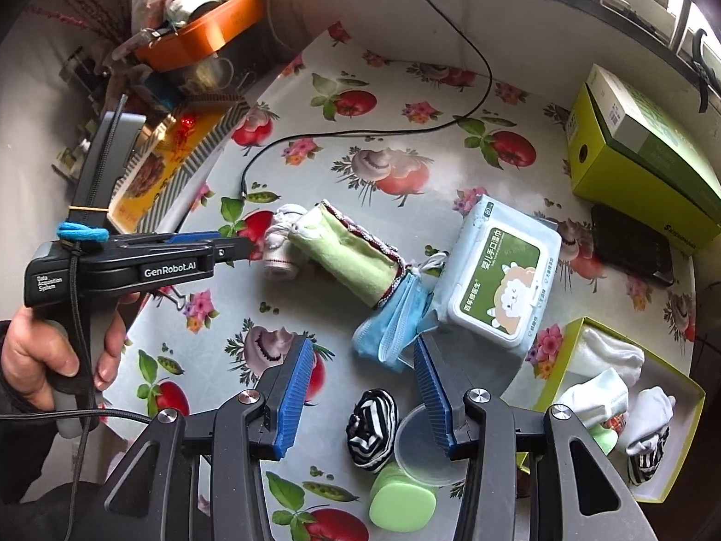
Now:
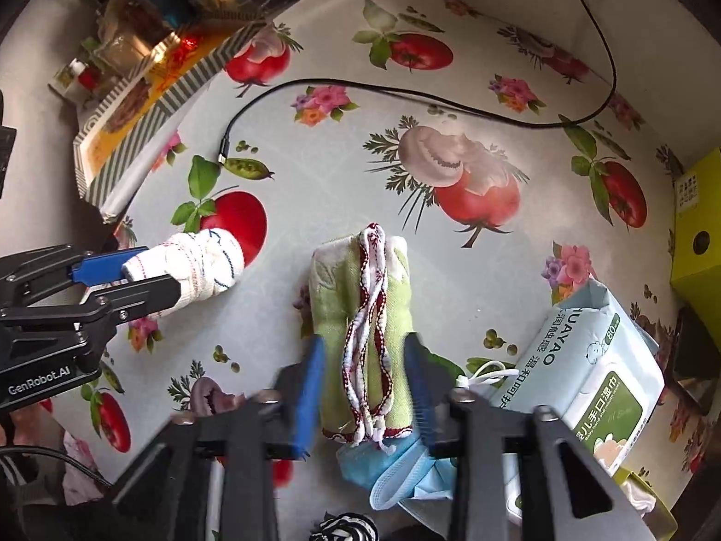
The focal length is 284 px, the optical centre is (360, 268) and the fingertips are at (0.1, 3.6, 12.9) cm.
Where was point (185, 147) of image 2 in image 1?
[213, 193]
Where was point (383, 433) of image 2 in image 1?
[378, 301]
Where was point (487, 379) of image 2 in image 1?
[429, 266]
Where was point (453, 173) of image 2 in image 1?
[385, 171]
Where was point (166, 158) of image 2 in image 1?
[200, 202]
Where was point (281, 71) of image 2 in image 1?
[269, 135]
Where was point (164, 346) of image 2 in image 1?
[219, 319]
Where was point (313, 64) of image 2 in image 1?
[288, 126]
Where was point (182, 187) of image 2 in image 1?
[217, 218]
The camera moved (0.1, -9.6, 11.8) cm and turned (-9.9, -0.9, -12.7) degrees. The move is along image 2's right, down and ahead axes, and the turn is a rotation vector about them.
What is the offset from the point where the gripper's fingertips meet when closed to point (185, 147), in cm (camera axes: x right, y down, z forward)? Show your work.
In image 1: (213, 193)
Lens distortion: too large to triangulate
Depth ≈ 22.3 cm
Right of the camera ≈ -17.3 cm
Down from the camera ≈ -12.0 cm
Offset = (right, down, depth) - fingertips = (-17.3, -12.0, 22.3) - (0.1, 3.6, 12.9) = (-17.4, -15.6, 9.4) cm
If I closed now, would that point be between the fingertips? no
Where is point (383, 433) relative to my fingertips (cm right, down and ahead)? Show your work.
In image 1: (378, 301)
Lens distortion: too large to triangulate
Depth ≈ 12.4 cm
Right of the camera ≈ 1.1 cm
Down from the camera ≈ 8.2 cm
Offset = (right, down, depth) - fingertips = (1.1, 8.2, 12.4) - (0.1, 3.6, 12.9) = (1.0, 4.6, -0.5) cm
If I closed now, would that point be between the fingertips? no
